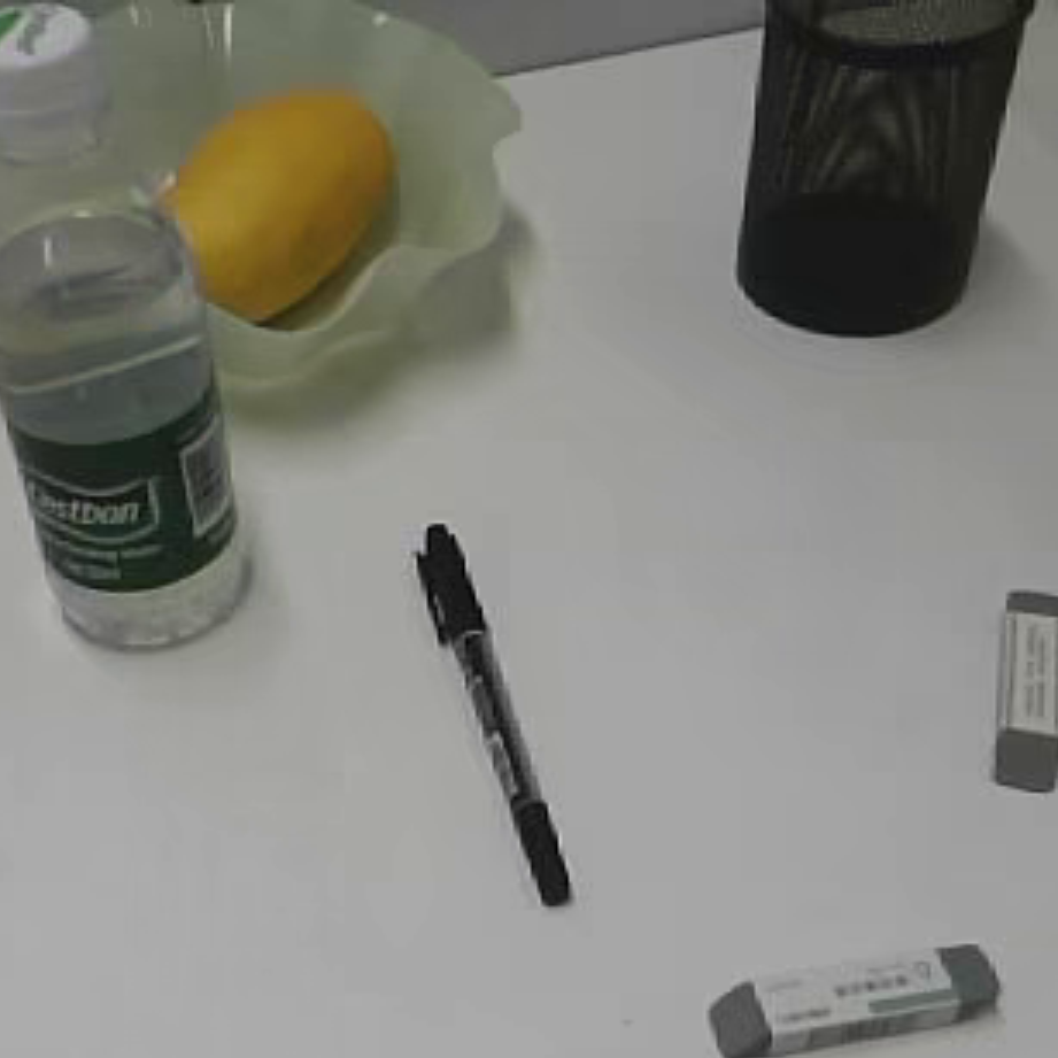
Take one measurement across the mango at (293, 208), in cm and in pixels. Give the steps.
True size ~ 6.2 cm
Edges: (220, 125), (341, 263)
Size in the image = sqrt((341 - 220)**2 + (263 - 125)**2) = 184 px
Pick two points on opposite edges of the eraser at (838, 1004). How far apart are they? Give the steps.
True size ~ 6.4 cm
Edges: (716, 1026), (994, 976)
Size in the image = sqrt((994 - 716)**2 + (1026 - 976)**2) = 282 px
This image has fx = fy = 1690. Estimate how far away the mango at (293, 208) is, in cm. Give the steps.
Distance = focal length * true size / size in the image = 1690 * 6.2 / 184 = 56.9 cm
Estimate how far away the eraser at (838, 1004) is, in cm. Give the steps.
Distance = focal length * true size / size in the image = 1690 * 6.4 / 282 = 38.4 cm
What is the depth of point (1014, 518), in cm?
50.7
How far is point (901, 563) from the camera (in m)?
0.50
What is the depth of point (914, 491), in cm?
51.8
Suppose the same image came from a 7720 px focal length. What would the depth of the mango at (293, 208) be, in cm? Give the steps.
Distance = focal length * true size / size in the image = 7720 * 6.2 / 184 = 260.1 cm
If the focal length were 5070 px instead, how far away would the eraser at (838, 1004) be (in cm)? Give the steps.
Distance = focal length * true size / size in the image = 5070 * 6.4 / 282 = 115.1 cm
